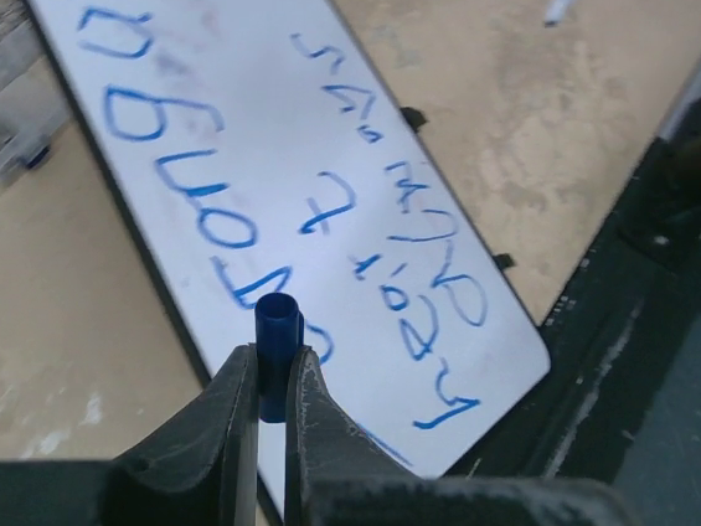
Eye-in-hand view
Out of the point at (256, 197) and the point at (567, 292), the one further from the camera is the point at (567, 292).
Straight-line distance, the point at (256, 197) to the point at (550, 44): 17 inches.
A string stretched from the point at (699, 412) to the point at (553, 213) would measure 8 inches.
